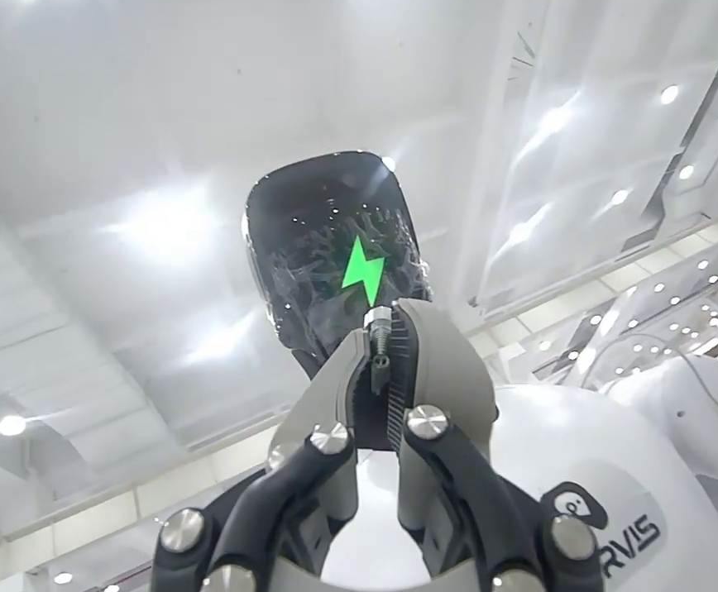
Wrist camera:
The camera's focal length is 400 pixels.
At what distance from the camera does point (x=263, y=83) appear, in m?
It's roughly 2.90m from the lens.

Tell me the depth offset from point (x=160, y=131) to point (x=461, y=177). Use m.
Approximately 1.17m.

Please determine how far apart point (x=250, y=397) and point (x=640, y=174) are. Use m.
Best guess: 5.43m.

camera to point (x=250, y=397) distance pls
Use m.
4.64m.

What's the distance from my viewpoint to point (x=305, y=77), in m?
The camera is 2.98m from point (x=305, y=77).

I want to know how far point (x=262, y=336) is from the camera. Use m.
4.17m from the camera.

